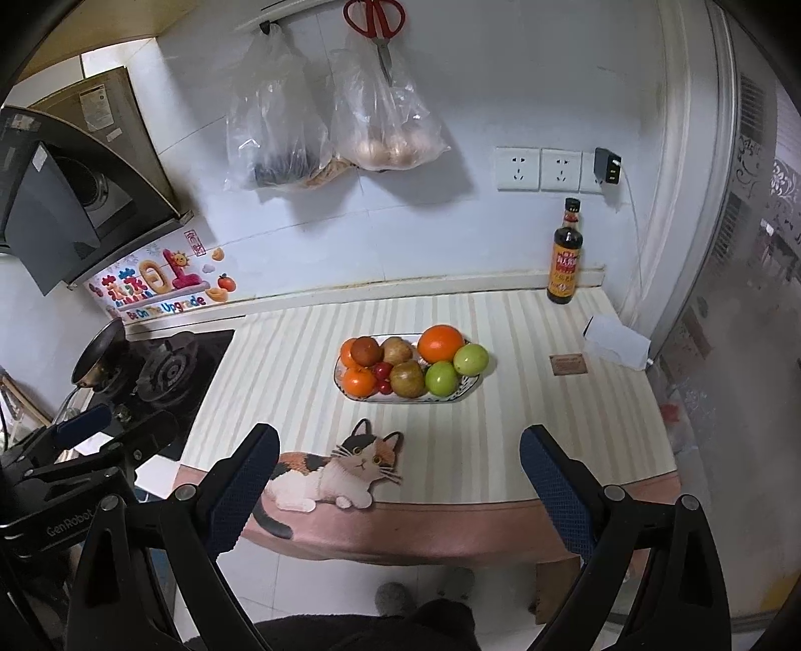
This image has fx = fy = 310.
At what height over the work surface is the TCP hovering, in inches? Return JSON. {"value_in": 14.1}
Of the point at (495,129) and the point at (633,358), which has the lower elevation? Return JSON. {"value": "point at (633,358)"}
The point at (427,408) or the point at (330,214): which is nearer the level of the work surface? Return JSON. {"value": "point at (427,408)"}
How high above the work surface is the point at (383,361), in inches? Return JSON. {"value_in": 2.0}
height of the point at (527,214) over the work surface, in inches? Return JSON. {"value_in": 7.6}
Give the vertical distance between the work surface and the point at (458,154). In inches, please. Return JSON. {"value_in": 12.9}
